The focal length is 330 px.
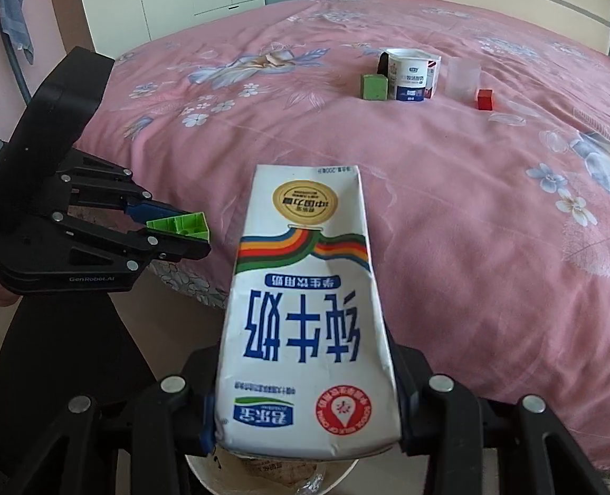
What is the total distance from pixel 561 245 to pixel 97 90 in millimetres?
306

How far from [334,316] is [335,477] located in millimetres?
327

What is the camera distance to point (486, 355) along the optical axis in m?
0.201

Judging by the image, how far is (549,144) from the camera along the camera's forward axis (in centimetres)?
28.1

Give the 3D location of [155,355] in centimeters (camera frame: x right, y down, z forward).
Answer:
(-40.6, 29.5, 78.2)

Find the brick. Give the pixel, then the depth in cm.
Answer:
(180, 223), 21.9 cm

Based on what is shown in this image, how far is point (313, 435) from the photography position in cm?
7.0

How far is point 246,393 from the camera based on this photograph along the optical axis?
3.02 inches

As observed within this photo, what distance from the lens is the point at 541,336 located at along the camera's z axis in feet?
0.586

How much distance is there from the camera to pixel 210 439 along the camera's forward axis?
65 mm

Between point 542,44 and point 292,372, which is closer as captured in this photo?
point 292,372

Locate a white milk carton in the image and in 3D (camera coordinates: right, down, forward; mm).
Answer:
[303, 315], at (0, 20, 95)

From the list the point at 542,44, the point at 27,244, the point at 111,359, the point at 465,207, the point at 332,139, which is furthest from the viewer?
the point at 542,44

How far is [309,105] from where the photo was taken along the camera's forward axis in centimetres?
34.7

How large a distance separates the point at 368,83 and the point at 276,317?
347mm

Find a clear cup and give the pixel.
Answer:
(463, 76)

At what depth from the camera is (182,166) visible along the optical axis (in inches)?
12.51

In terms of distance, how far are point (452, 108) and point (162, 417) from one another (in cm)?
41.5

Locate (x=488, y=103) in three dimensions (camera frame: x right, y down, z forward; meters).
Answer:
(0.245, -0.191, 0.350)

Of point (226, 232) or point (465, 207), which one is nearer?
point (465, 207)
